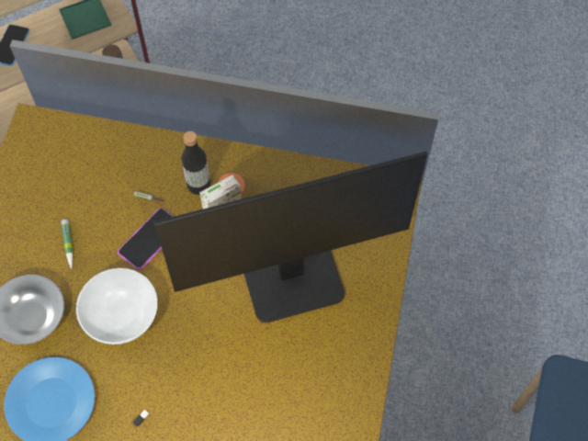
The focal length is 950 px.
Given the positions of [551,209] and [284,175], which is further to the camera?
[551,209]

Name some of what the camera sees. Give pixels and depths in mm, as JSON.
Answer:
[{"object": "plate", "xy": [49, 400], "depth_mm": 2164}, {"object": "bottle", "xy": [195, 164], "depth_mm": 2275}]

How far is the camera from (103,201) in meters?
2.395

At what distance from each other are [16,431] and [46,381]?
0.427 feet

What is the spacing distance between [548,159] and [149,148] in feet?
5.021

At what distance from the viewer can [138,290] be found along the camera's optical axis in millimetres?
2265

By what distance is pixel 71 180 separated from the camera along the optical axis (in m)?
2.422

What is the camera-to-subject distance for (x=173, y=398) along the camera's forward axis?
85.45 inches

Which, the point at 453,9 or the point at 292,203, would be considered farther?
the point at 453,9

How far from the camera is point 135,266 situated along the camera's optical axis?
230.7 centimetres

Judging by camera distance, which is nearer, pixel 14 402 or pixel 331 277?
pixel 14 402

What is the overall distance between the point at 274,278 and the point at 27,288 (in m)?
0.589

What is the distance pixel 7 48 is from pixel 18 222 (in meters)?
0.975

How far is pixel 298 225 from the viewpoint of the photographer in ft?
6.620

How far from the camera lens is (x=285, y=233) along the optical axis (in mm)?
2036

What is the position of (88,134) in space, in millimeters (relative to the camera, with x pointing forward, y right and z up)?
(2483, -536, 224)

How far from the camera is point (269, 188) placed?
7.913 ft

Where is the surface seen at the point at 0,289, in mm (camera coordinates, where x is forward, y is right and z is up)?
(2230, -688, -163)
